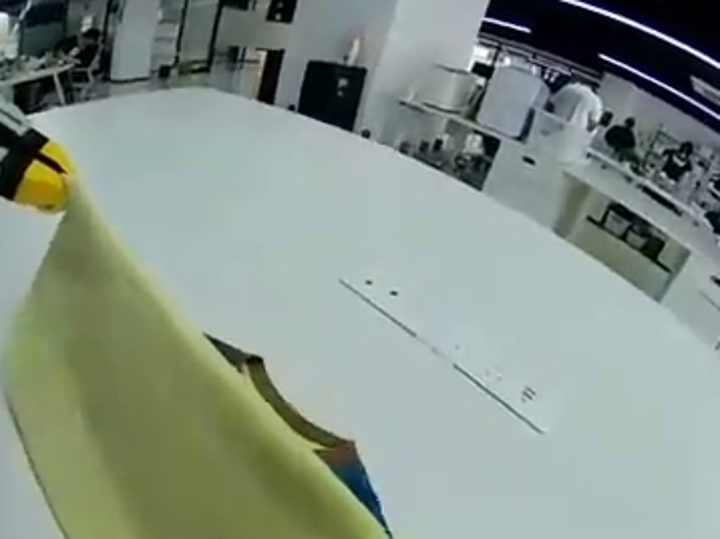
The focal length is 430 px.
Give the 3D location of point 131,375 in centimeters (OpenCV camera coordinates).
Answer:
(-10.8, 4.4, 17.4)

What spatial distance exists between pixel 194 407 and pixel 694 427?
62.7cm

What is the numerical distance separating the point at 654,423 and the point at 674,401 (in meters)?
0.100

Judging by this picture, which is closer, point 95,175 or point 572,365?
point 572,365

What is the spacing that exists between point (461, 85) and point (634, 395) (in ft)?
7.395

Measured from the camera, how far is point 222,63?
5.593 meters

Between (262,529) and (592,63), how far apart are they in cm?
705.1

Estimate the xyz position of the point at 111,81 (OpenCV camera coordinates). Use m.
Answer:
(-3.322, -2.783, 4.699)

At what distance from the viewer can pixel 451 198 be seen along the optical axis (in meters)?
0.922

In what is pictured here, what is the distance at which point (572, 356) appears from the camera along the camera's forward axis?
0.499 m

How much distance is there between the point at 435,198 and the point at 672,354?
56.7cm

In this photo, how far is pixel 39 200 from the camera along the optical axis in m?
0.227

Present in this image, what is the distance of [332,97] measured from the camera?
2.479m

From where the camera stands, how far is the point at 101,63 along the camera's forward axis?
4483mm

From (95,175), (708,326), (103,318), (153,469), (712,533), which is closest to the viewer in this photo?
(153,469)

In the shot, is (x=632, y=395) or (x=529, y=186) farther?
(x=529, y=186)

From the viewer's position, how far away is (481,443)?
34.2 centimetres

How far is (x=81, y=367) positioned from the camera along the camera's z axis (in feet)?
0.655

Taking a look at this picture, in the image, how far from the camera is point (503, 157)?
2.147 m

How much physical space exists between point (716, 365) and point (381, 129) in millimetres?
2391

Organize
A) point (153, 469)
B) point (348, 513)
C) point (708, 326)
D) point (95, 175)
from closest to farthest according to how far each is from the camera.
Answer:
point (348, 513) < point (153, 469) < point (95, 175) < point (708, 326)

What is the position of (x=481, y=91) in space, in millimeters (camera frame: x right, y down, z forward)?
(681, -1086, 2291)

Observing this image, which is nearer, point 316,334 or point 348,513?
point 348,513
